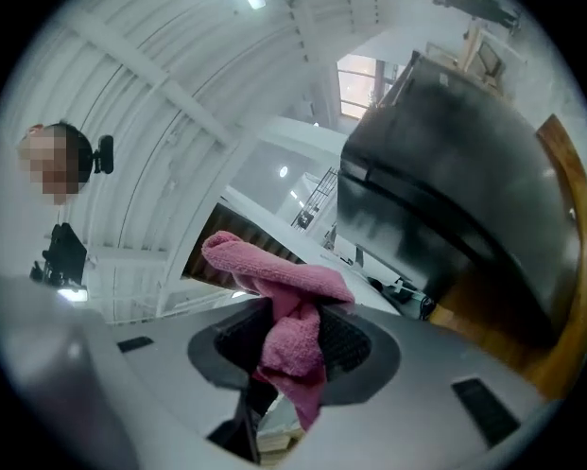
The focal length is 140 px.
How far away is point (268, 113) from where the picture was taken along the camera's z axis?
1436mm

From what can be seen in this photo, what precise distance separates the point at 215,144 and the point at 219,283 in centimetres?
217.4

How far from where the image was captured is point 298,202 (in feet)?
22.558

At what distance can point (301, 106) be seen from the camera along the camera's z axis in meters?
4.481

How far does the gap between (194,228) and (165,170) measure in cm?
76.0

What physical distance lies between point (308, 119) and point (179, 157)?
19.745 feet

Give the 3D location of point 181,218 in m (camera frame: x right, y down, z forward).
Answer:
(-1.396, -0.193, 1.516)

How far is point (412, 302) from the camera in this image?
3.647ft

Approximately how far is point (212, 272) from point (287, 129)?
2.376m

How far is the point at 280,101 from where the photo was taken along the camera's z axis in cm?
143.0

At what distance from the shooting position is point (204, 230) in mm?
1903

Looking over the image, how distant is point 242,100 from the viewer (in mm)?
1296

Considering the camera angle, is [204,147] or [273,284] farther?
[204,147]

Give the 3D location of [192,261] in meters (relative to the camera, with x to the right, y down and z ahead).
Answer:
(-1.567, 0.421, 1.937)

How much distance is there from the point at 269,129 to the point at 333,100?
669.0cm

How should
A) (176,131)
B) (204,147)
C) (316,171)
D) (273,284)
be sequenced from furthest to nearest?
(316,171), (204,147), (176,131), (273,284)

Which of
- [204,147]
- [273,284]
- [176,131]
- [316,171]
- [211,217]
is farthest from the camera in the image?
[316,171]

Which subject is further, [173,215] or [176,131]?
[173,215]

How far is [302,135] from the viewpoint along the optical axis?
115.3 centimetres

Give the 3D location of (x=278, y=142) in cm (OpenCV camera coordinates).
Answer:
(-17.1, -105.2, 144.3)

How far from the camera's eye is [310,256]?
1.265 meters

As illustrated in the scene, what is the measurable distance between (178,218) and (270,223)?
128.4 cm

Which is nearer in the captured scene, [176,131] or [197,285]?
[176,131]
